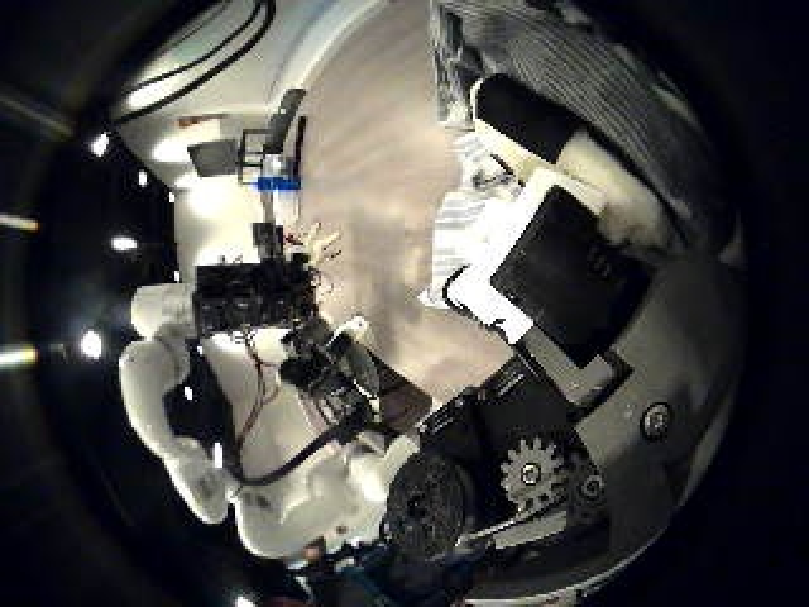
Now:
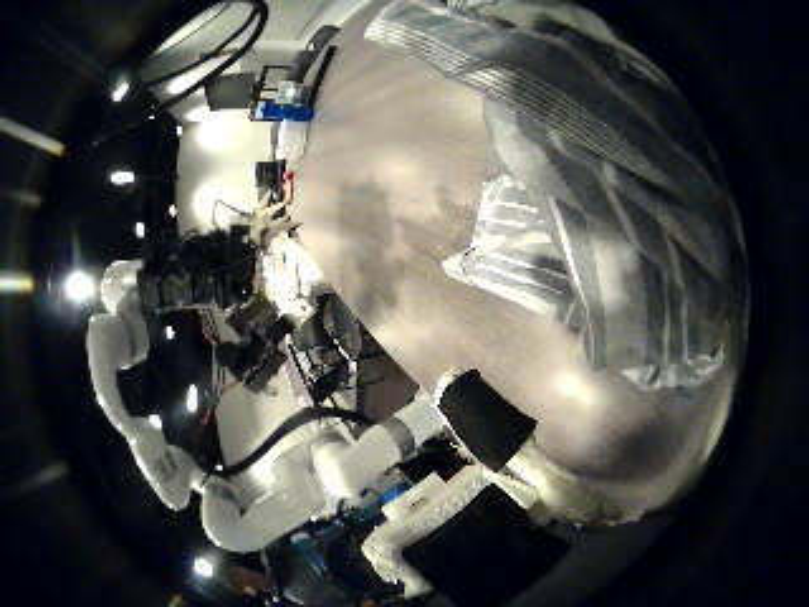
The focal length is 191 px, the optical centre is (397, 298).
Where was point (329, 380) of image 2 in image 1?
[355, 419]
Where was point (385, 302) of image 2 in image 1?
[389, 332]
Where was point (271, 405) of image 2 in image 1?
hidden
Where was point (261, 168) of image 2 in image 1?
[257, 228]
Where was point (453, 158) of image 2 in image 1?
[414, 219]
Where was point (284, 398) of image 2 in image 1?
hidden
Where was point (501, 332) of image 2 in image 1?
[473, 334]
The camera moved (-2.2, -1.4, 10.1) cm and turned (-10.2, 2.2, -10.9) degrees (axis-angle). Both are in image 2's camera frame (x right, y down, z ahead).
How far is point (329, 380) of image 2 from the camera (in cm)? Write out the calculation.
Match in image 1: (355, 419)
Lens distortion: too large to triangulate
Estimated depth ≈ 166.1 cm
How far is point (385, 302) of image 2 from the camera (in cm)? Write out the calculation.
Match in image 1: (389, 332)
Lens distortion: small
Corrected for the turn = (389, 332) rotated by (10.2, -2.2, 10.9) degrees = (379, 295)
Parallax in y = 295 − 302 = -7 px, too small to triangulate
Estimated depth ≈ 38.9 cm
